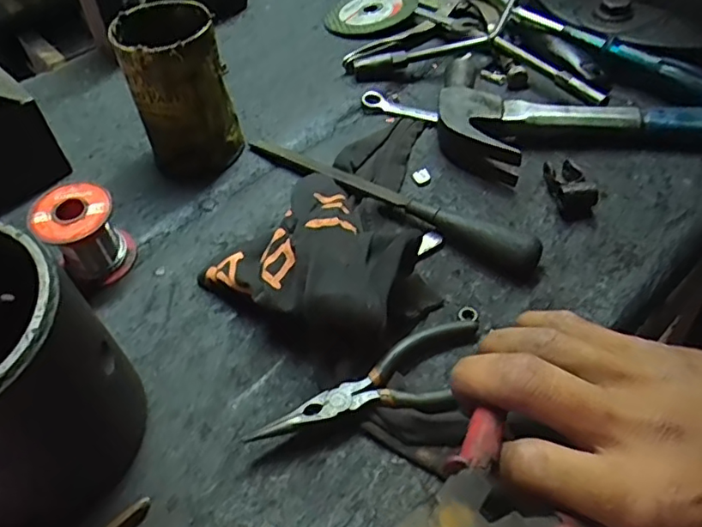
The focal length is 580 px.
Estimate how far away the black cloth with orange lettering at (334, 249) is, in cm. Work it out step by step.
Opposite edges: (199, 276), (441, 302)
Actual span ≈ 16.1 cm
Span in the image = √((441 - 199)² + (302 - 276)²) = 243 px
Distance = focal length × actual span / span in the image = 580 × 16.1 / 243 = 38.4 cm
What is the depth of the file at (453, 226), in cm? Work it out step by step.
Opposite edges: (251, 149), (542, 252)
Actual span ≈ 23.2 cm
Span in the image = √((542 - 251)² + (252 - 149)²) = 309 px
Distance = focal length × actual span / span in the image = 580 × 23.2 / 309 = 43.5 cm
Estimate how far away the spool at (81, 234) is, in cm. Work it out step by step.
Opposite edges: (49, 190), (125, 275)
Actual span ≈ 7.9 cm
Span in the image = √((125 - 49)² + (275 - 190)²) = 114 px
Distance = focal length × actual span / span in the image = 580 × 7.9 / 114 = 40.2 cm
